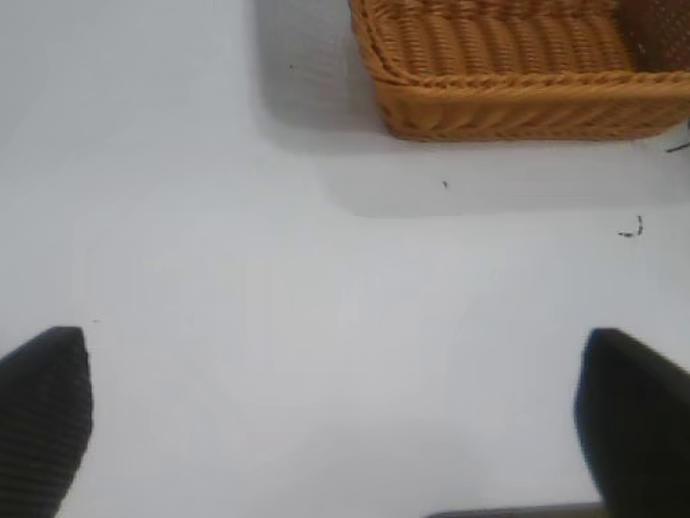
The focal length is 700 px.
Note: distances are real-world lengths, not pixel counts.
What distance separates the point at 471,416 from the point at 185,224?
0.599ft

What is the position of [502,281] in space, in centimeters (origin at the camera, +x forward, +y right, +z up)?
(39.2, 8.8, -1.2)

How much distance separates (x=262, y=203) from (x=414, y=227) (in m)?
0.089

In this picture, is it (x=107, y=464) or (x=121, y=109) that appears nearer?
(x=107, y=464)

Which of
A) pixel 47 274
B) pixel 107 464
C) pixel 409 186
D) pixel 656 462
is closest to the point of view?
pixel 656 462

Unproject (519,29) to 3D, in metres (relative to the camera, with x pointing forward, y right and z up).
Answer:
(0.503, 0.128, 0.168)

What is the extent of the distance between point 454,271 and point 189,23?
0.253 m

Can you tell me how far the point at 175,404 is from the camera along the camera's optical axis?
1.089 ft

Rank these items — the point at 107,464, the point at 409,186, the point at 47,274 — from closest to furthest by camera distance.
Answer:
the point at 107,464 → the point at 47,274 → the point at 409,186

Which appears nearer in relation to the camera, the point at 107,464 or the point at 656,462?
the point at 656,462

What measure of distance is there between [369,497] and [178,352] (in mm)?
114

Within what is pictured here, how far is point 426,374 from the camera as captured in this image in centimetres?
35.6

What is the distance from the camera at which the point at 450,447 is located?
33.9cm

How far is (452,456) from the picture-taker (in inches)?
13.26

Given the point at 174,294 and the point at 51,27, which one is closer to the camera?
the point at 174,294

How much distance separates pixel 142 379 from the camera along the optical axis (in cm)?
33.7

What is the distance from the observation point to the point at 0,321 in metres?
0.345

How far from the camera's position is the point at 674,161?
1.506 feet

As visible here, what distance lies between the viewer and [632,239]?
42.0 cm

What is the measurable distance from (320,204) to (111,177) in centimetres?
12.1

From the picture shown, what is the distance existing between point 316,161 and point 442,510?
0.209m

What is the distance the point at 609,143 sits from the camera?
1.511ft

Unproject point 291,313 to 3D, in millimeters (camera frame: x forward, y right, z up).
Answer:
(365, -28, -28)
